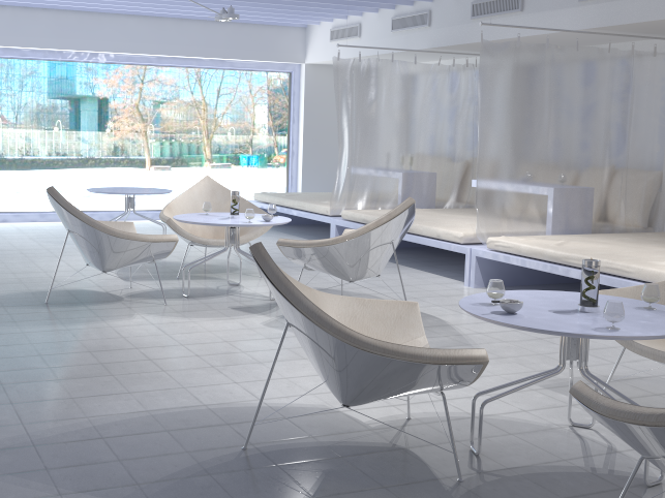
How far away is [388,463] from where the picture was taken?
327 cm

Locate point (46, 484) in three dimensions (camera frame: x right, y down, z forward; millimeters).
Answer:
(-924, 760, 2918)

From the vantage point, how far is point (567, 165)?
7.36m

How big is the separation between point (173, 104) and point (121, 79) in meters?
0.82

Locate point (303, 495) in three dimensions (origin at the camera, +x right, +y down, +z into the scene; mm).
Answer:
(-94, 785, 2949)

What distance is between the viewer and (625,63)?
24.8 ft

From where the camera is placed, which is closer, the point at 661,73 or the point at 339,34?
the point at 661,73

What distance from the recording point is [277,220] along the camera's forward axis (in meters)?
6.27

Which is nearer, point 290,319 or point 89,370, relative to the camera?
point 290,319

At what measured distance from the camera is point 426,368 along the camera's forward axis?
2.98 metres

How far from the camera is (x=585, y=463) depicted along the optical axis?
338cm

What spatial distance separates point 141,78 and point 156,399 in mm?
9315

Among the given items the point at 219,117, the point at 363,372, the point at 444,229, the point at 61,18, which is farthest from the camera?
the point at 219,117

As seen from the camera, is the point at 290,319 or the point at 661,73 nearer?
the point at 290,319

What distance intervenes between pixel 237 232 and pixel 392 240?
1.15 meters

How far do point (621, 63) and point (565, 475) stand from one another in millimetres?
5060

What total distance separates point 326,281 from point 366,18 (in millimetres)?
4315

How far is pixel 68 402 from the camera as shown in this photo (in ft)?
12.4

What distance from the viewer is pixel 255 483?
119 inches

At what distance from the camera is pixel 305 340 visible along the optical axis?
3163mm

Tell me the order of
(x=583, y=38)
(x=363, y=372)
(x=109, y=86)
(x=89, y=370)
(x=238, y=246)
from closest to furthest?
1. (x=363, y=372)
2. (x=89, y=370)
3. (x=238, y=246)
4. (x=583, y=38)
5. (x=109, y=86)

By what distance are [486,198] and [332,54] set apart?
4.57 m

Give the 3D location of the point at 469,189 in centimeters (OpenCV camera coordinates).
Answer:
(141, -62, 964)
